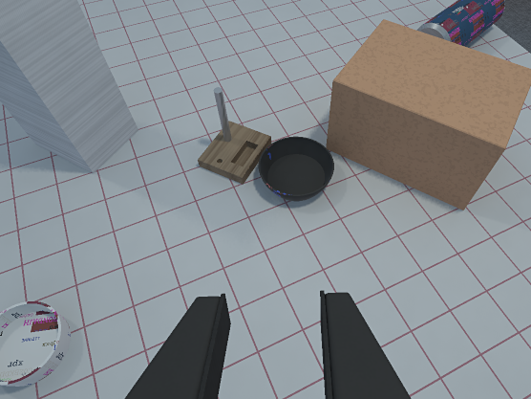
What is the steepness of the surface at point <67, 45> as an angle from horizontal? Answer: 90°
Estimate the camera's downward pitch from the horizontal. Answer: 56°
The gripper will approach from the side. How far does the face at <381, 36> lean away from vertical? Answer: 90°
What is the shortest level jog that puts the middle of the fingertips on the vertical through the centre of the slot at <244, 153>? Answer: 23.2 cm
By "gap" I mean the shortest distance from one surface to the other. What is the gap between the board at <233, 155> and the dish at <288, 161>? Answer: 0.9 cm
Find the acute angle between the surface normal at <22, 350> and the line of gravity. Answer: 0°
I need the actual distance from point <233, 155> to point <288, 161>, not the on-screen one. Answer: 5.7 cm
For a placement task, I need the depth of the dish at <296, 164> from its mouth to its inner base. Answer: 1.8 cm
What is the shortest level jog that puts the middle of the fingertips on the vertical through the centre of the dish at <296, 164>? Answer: 20.5 cm
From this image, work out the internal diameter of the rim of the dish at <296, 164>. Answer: 7.2 cm
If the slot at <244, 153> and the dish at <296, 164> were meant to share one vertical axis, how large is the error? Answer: 5.8 cm
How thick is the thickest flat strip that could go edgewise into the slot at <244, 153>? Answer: 1.4 cm
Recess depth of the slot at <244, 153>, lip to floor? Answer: 0.9 cm
